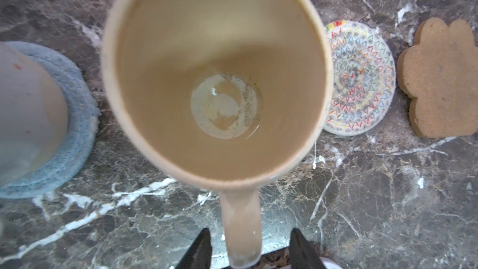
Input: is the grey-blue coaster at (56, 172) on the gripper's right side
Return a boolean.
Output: false
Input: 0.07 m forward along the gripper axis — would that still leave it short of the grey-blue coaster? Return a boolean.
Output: false
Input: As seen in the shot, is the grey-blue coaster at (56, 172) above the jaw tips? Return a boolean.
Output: true
